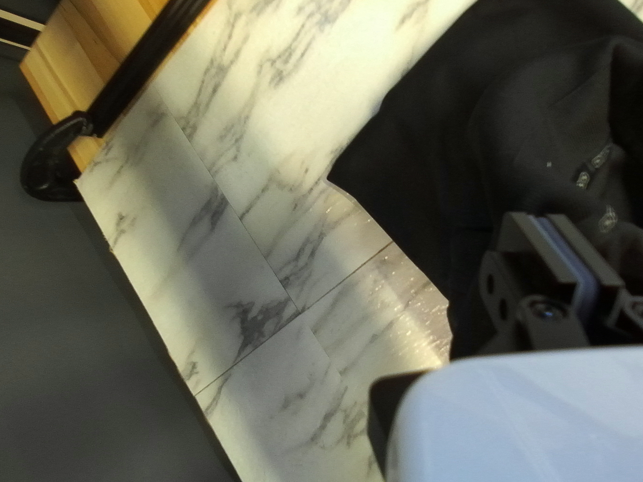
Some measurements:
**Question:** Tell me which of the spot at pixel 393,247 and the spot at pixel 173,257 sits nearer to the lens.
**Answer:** the spot at pixel 393,247

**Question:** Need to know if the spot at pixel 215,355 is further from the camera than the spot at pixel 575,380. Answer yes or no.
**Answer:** yes

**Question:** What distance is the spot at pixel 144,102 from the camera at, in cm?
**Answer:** 49.8 cm

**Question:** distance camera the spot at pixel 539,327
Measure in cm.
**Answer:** 10.3 cm

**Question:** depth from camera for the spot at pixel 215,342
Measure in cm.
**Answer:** 47.1 cm

